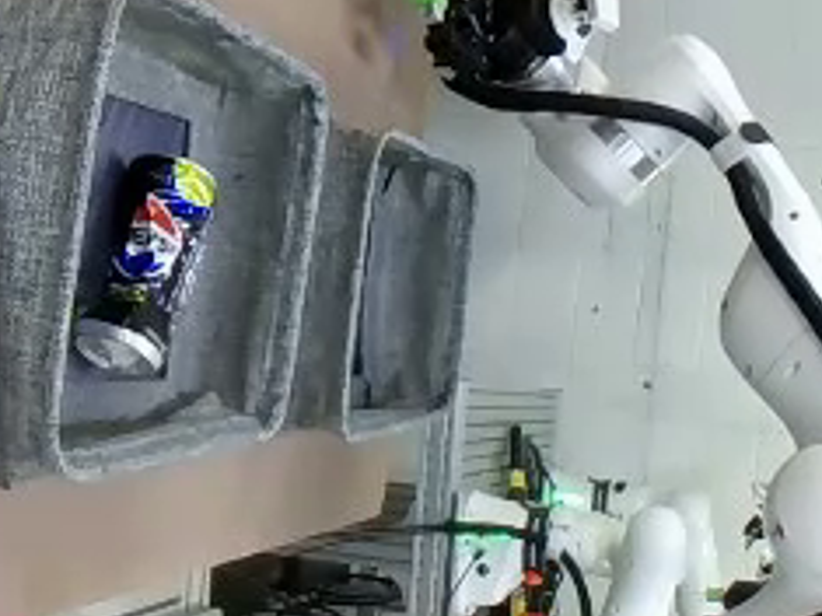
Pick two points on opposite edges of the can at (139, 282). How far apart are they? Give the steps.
Physical size ~ 12.2 cm
Opposite edges: (112, 376), (176, 158)
Size in pixels = sqrt((176 - 112)**2 + (376 - 158)**2) = 227 px
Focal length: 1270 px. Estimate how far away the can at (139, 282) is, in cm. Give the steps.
Depth = focal length * physical size / size in pixels = 1270 * 12.2 / 227 = 68.3 cm
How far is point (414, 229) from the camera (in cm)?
112.2
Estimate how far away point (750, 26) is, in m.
3.650
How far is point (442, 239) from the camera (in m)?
1.122
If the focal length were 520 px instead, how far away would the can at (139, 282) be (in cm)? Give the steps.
Depth = focal length * physical size / size in pixels = 520 * 12.2 / 227 = 27.9 cm
